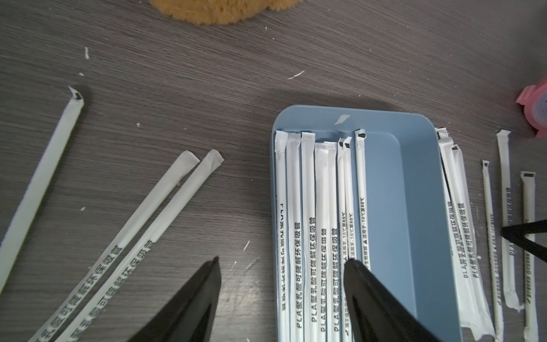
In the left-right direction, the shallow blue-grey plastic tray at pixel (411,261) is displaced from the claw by 15.8 centimetres to the right.
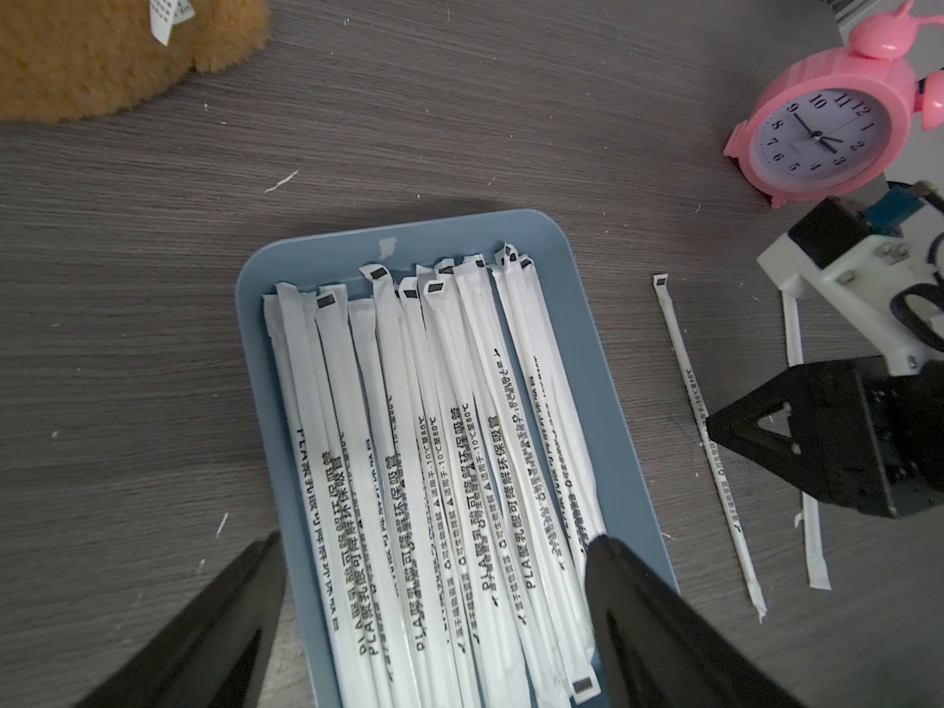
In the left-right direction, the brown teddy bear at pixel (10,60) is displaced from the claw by 17.4 centimetres to the left.
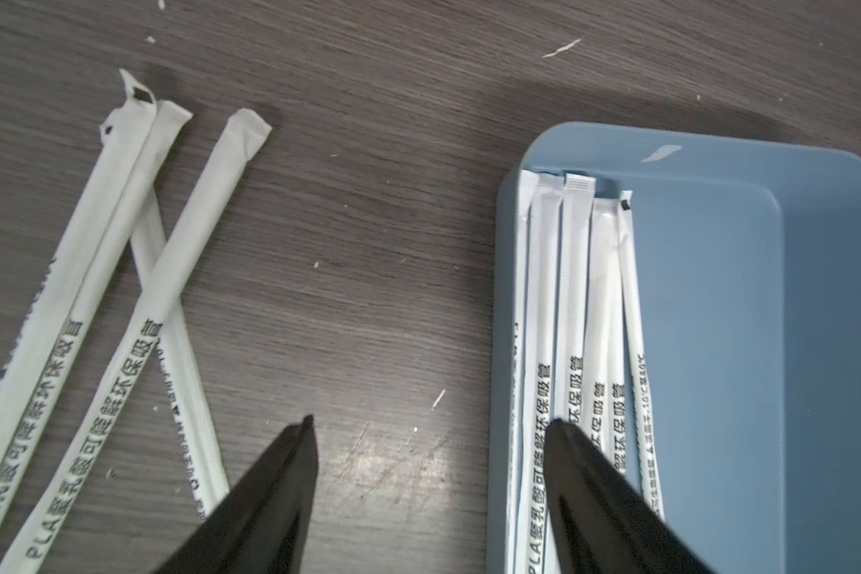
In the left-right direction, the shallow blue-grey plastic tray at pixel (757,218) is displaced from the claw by 18.6 centimetres to the right.
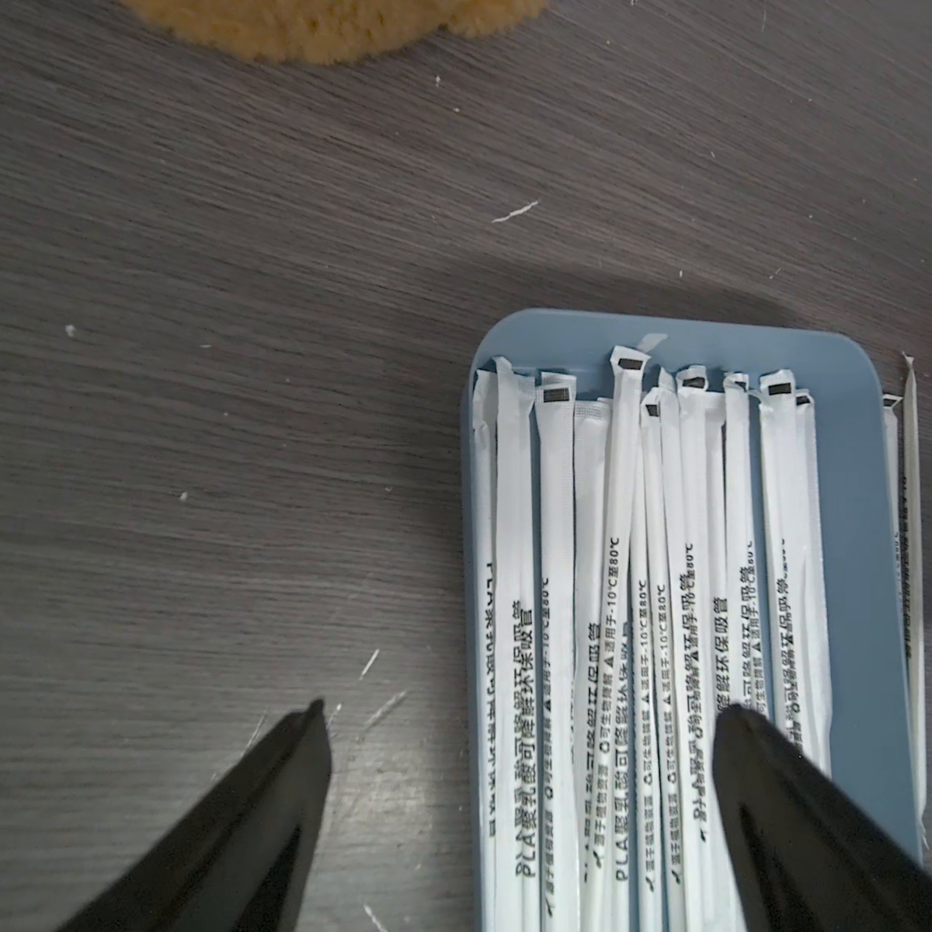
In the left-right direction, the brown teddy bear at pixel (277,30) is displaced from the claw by 7.5 centimetres to the left.
